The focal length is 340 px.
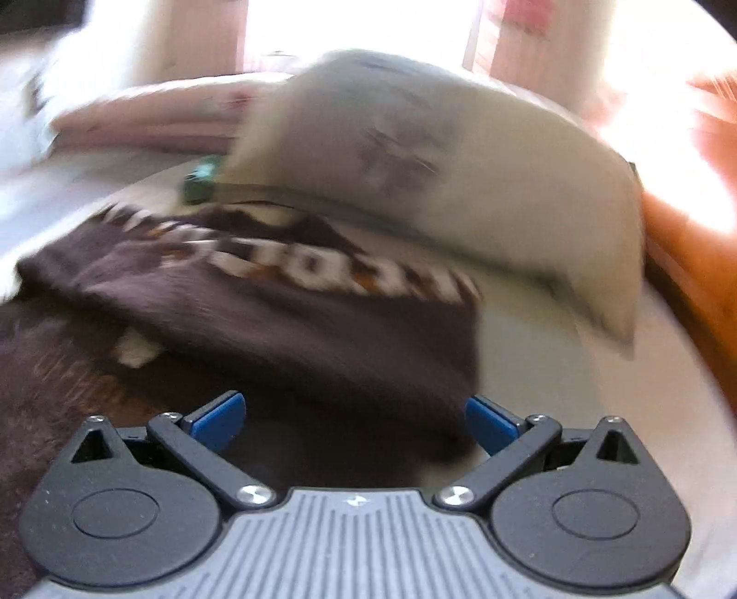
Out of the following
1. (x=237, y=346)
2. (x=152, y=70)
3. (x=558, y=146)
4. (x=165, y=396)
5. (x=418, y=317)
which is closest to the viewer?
(x=165, y=396)

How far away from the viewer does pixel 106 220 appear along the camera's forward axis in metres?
0.310

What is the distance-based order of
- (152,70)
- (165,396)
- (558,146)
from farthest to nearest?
(152,70) > (558,146) > (165,396)

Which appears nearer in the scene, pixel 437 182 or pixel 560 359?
pixel 560 359

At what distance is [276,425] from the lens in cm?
18.3

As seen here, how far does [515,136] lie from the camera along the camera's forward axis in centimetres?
40.8

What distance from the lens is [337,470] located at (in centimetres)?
16.7

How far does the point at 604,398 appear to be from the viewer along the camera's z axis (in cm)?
24.9

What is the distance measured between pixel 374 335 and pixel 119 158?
34.89 inches

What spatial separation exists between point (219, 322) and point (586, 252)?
1.516ft

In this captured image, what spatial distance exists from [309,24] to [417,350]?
263.8cm

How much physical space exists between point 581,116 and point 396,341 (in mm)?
1468

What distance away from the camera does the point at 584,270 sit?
40.3 centimetres

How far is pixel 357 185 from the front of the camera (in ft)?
1.537

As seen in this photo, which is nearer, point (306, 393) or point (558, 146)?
point (306, 393)

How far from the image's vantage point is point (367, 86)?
0.437 metres

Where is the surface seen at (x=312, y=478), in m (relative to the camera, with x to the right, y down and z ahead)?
(-0.023, 0.086, 0.161)

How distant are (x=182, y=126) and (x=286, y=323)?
31.49 inches

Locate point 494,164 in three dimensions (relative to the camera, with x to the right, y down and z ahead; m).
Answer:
(0.189, -0.203, 0.413)

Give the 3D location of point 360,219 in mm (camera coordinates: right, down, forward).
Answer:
(5, -128, 461)

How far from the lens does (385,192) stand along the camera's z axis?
46.2 cm

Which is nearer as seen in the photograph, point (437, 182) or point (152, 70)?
point (437, 182)

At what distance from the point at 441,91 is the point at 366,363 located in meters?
0.437
